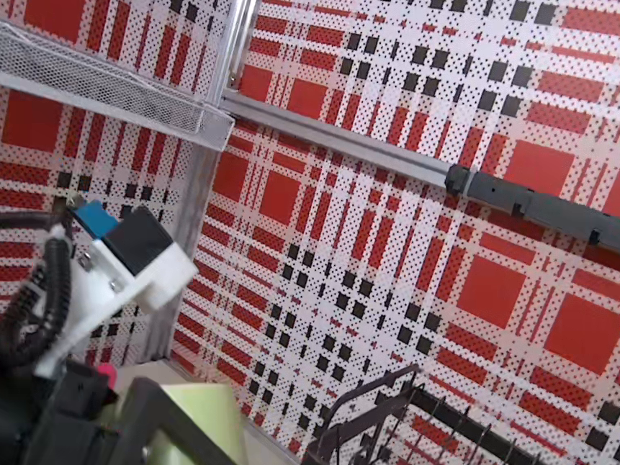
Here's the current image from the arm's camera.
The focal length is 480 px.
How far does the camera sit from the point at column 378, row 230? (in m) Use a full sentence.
The point at column 378, row 230 has a depth from the camera of 0.706 meters.
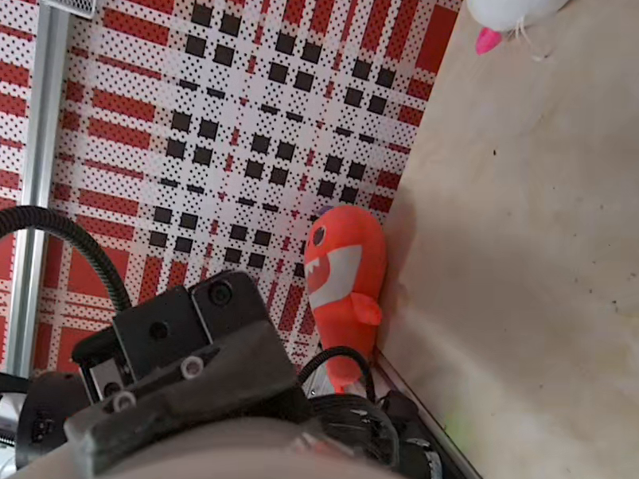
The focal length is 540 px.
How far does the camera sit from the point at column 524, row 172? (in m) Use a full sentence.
The point at column 524, row 172 has a depth from the camera of 0.491 meters.
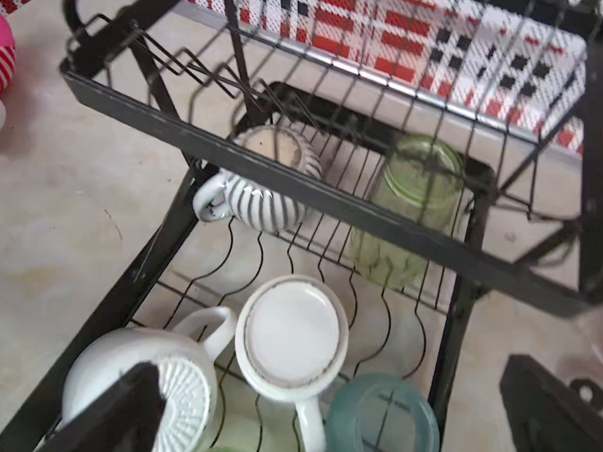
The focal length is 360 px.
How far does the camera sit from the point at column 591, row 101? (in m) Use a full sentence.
The point at column 591, row 101 has a depth from the camera of 0.190 meters.
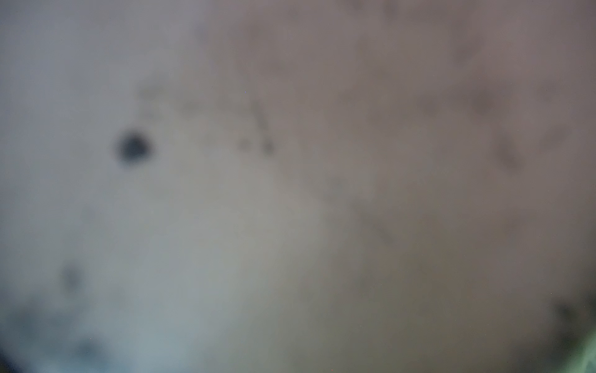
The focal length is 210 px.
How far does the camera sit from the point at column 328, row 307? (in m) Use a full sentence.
The point at column 328, row 307 has a depth from the camera of 0.048 meters.
